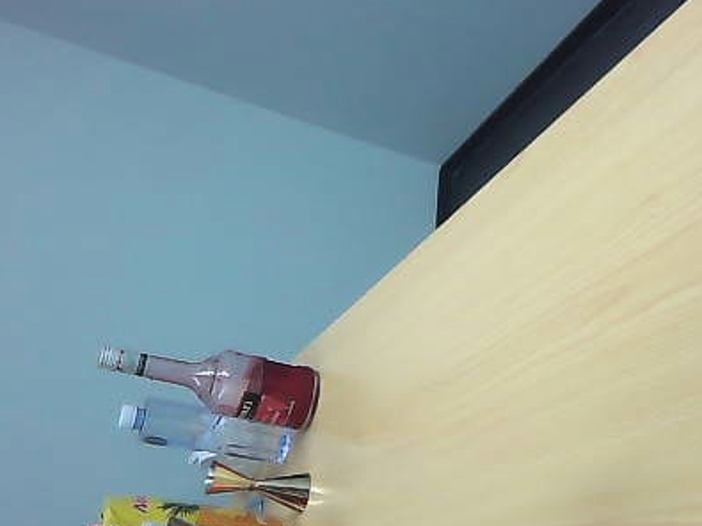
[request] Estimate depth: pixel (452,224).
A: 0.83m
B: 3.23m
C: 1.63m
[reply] A
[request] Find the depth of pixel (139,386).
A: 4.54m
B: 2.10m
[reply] B
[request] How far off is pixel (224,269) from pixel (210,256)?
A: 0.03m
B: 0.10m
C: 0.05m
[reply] C
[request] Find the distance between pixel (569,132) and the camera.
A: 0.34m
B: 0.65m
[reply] B
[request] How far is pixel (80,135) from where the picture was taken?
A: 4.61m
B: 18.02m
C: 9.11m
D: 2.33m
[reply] D
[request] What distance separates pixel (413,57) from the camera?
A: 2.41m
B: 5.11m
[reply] A
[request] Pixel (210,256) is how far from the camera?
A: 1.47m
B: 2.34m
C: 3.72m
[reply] B
